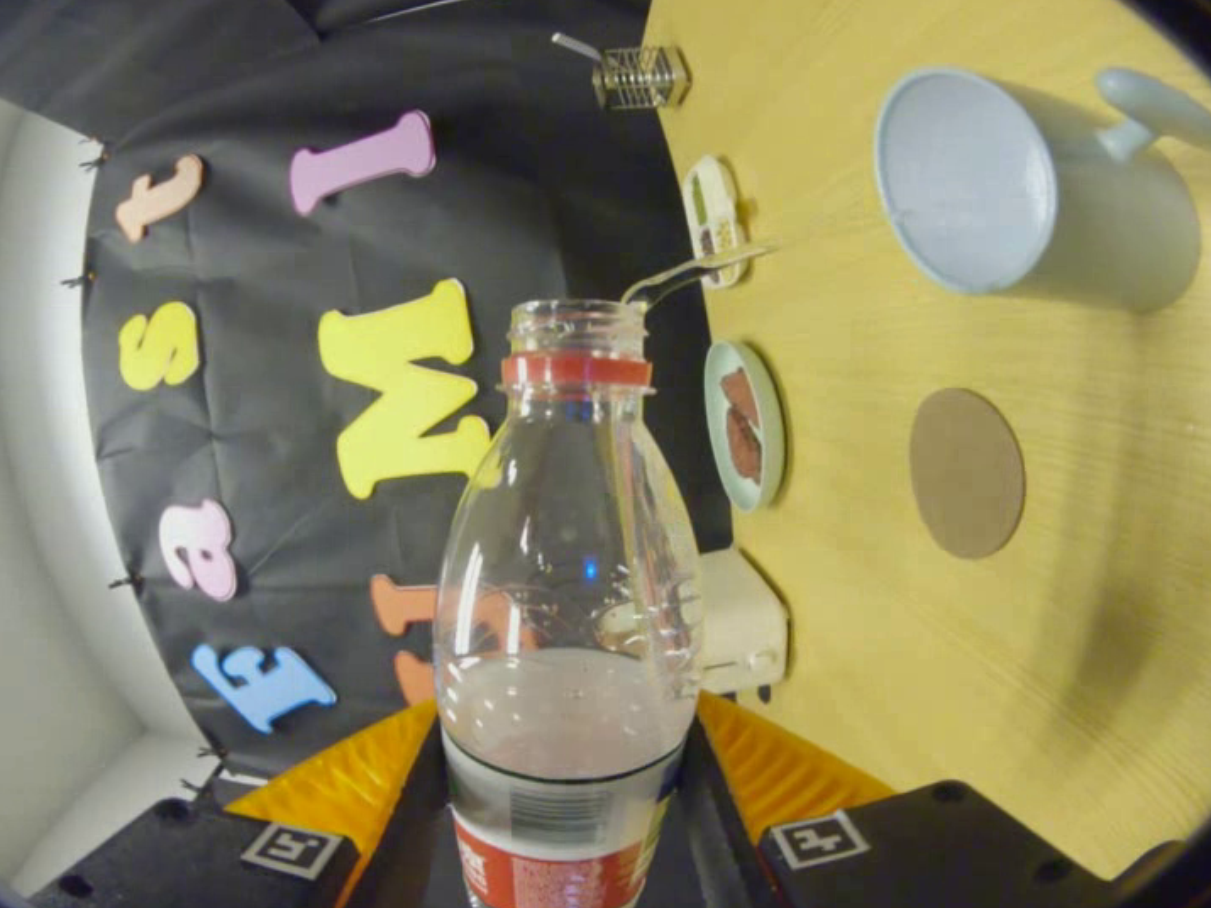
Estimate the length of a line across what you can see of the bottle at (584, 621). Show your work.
Physical size ≈ 5.4 cm
Endpoints: (437, 611), (700, 630)
Size in the image = √((700 − 437)² + (630 − 611)²) = 264 px
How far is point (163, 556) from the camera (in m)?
1.086
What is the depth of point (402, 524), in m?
0.925
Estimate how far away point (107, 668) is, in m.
1.627
